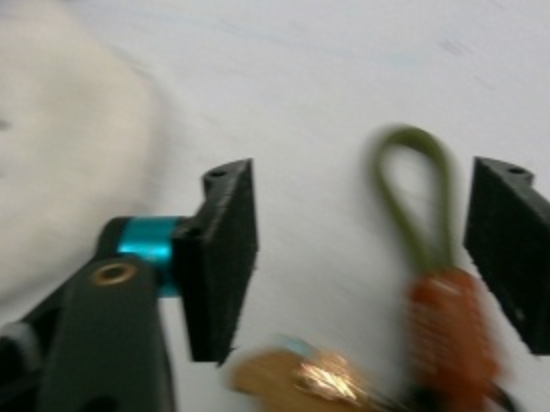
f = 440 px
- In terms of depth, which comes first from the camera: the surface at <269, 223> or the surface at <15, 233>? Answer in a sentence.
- The surface at <269, 223> is nearer the lens.
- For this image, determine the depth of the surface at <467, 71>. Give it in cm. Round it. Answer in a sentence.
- Its depth is about 18 centimetres.
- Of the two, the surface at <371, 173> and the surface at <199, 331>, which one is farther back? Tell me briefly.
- Looks like the surface at <371, 173>.
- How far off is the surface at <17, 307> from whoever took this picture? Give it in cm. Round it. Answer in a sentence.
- The surface at <17, 307> sits about 17 centimetres away.
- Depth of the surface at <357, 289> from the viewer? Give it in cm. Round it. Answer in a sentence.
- The surface at <357, 289> sits about 14 centimetres away.
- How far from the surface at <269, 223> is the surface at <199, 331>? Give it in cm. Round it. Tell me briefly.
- Around 8 centimetres, point to point.
